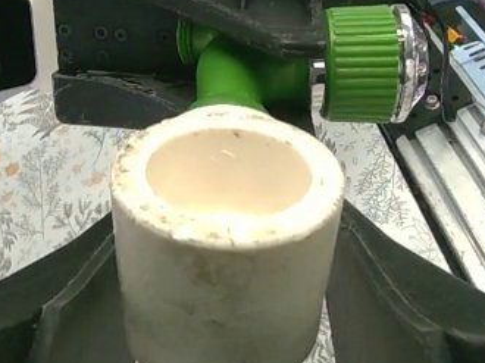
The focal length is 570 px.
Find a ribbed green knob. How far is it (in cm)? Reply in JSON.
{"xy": [363, 63], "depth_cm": 16.9}
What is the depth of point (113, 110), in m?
0.217
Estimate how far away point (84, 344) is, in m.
0.085
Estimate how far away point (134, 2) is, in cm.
21.9
